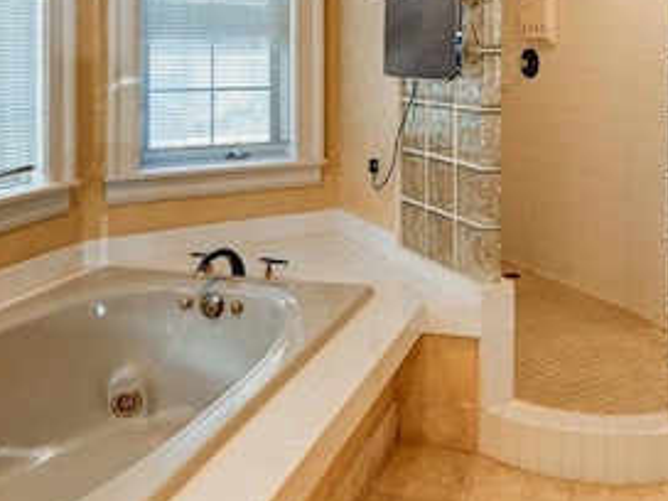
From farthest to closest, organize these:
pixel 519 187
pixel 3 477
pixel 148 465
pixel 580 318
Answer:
1. pixel 519 187
2. pixel 580 318
3. pixel 3 477
4. pixel 148 465

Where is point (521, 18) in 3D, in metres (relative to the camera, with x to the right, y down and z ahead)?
(1.08, -1.33, 4.52)

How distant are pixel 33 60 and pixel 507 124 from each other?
2881mm

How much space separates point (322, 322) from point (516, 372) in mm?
1137

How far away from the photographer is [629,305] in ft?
13.4

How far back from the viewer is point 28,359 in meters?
2.72

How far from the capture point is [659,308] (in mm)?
3851

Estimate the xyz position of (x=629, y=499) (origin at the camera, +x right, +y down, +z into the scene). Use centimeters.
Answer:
(96, 80, 256)

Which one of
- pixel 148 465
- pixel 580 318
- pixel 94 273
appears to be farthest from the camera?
pixel 580 318

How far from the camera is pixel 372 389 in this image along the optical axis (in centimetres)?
229

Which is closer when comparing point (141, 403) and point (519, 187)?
point (141, 403)

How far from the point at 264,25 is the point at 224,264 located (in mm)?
1063

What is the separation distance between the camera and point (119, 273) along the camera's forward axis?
10.4ft

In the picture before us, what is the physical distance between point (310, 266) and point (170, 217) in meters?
0.66

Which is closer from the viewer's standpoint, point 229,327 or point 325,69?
point 229,327

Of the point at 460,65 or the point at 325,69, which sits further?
the point at 325,69

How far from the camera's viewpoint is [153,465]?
1.70 metres

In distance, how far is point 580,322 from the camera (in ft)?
12.9

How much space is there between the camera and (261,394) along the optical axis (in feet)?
6.71

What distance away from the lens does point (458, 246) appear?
2.94 m

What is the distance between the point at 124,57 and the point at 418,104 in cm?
116

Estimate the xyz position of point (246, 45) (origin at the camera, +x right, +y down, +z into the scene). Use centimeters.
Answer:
(-36, -88, 354)

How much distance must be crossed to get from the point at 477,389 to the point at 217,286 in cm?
98
